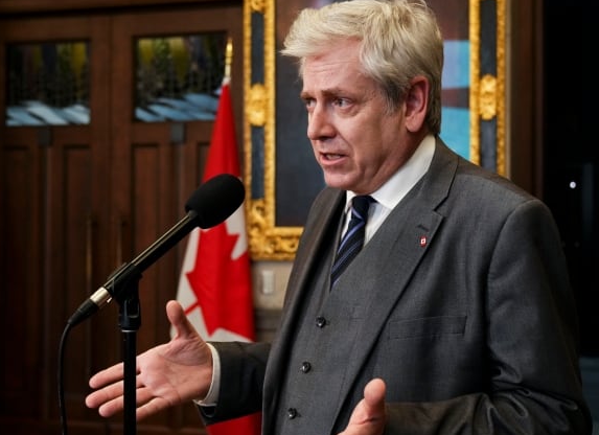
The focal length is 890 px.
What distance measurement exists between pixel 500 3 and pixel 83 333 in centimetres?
255

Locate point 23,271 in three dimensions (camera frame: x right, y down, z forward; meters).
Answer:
(-1.42, 0.28, 4.62)

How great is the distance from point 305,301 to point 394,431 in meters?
0.45

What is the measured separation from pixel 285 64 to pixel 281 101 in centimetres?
16

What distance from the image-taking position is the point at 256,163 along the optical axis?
3899 millimetres

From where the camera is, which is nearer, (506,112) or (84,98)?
(506,112)

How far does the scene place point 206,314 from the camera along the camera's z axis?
12.2 feet

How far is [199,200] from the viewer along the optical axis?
1.43m

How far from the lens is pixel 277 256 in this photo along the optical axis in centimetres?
388

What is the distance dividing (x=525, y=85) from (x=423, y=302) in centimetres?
289

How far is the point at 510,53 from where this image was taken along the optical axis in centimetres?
371

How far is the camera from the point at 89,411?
453cm

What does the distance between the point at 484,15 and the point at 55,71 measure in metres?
2.25

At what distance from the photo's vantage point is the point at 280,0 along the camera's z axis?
3879 millimetres

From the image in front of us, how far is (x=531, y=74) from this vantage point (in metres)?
4.05

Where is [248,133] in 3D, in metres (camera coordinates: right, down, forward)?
(-0.22, -0.37, 3.91)

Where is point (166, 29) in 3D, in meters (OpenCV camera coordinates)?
(-0.66, -0.93, 4.42)

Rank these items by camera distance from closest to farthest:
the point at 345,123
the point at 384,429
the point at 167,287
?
the point at 384,429
the point at 345,123
the point at 167,287

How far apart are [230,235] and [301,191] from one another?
368 millimetres

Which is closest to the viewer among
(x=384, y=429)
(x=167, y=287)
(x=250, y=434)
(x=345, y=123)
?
(x=384, y=429)

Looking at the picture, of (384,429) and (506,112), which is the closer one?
(384,429)

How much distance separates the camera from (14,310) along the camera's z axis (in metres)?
4.63

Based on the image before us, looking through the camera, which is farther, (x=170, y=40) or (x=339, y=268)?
(x=170, y=40)
